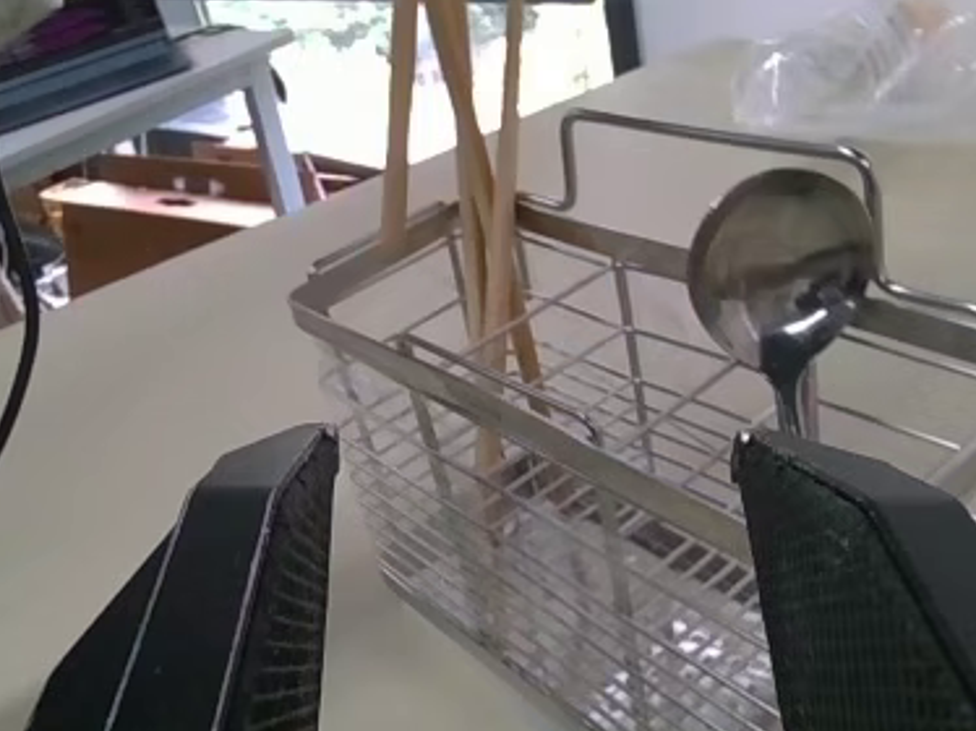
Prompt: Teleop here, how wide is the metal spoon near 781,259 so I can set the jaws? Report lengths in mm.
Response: 43 mm.

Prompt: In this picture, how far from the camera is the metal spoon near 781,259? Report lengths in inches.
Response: 10 in.

